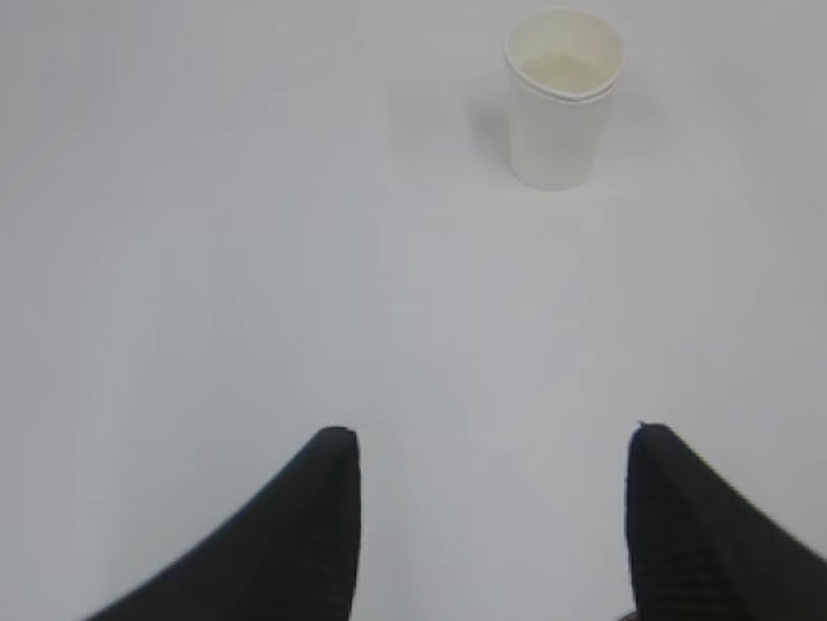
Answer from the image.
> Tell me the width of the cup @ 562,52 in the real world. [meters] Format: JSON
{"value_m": 0.054}
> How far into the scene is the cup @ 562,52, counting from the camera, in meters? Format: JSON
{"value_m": 0.436}
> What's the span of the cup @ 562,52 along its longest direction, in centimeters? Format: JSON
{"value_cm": 10.3}
